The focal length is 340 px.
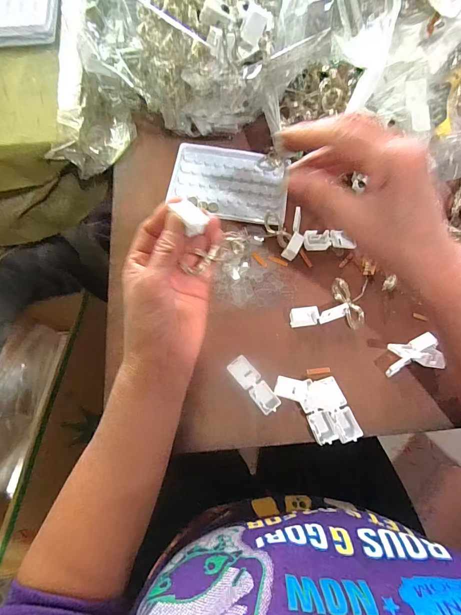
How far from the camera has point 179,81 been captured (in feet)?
1.16

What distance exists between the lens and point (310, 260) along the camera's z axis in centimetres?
35.5

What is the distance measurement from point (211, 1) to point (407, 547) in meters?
0.47

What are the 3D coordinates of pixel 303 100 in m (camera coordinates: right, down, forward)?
(0.083, -0.235, 0.384)

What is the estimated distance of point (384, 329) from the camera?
13.04 inches

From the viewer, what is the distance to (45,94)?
38.8 centimetres

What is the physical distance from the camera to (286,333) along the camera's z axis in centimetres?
33.0

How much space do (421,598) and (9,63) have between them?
0.63m

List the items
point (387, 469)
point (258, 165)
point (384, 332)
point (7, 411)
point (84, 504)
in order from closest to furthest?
1. point (84, 504)
2. point (384, 332)
3. point (258, 165)
4. point (387, 469)
5. point (7, 411)

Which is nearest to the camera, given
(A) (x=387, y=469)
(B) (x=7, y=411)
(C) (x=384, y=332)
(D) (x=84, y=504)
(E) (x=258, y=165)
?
(D) (x=84, y=504)

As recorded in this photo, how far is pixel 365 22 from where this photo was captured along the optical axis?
34.5 cm

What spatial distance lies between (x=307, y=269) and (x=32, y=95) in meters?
0.37

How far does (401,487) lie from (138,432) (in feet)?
1.38

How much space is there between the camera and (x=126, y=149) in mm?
406

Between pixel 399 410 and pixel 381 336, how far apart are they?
6.9cm

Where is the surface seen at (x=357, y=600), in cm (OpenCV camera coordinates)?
(7.4, 17.0, 19.7)

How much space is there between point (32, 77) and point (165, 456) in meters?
0.45

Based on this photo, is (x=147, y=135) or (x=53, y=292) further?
(x=53, y=292)

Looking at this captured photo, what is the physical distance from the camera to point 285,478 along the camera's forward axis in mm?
490

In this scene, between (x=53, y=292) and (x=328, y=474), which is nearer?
(x=328, y=474)

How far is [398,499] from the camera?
1.549 ft

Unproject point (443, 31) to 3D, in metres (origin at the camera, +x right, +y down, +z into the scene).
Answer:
(0.215, -0.280, 0.342)
